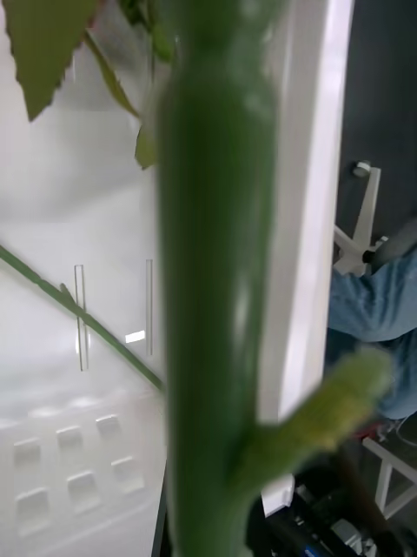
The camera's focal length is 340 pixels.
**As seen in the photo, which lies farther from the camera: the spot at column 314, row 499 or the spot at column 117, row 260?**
My answer is the spot at column 314, row 499.

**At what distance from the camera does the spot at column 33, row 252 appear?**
The depth is 193 millimeters.

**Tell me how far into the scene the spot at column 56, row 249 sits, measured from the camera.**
Its depth is about 198 millimeters.

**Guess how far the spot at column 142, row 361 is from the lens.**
About 253 millimeters.

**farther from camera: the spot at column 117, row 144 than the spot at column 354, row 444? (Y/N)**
N.

